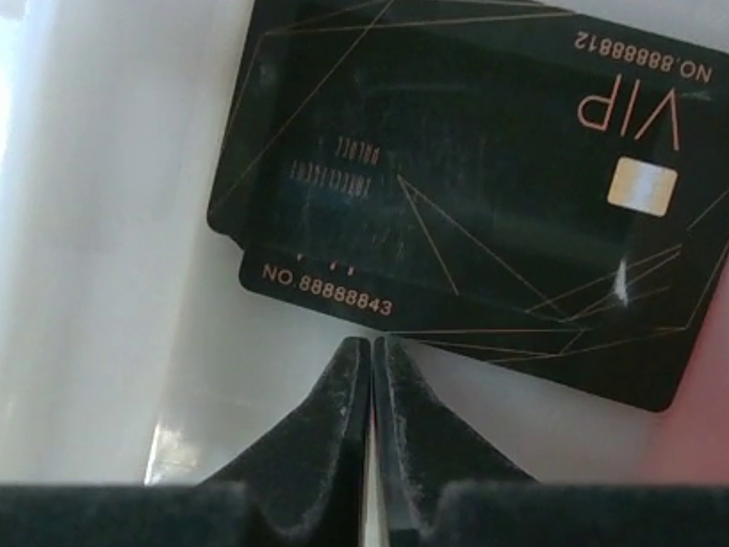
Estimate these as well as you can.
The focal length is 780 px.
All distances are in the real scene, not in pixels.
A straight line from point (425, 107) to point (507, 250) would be 0.031 metres long.
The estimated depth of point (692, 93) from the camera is 0.141 metres.
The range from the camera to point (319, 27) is 0.145 metres.
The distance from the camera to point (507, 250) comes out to 0.148 metres.
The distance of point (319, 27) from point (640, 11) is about 0.059 metres.
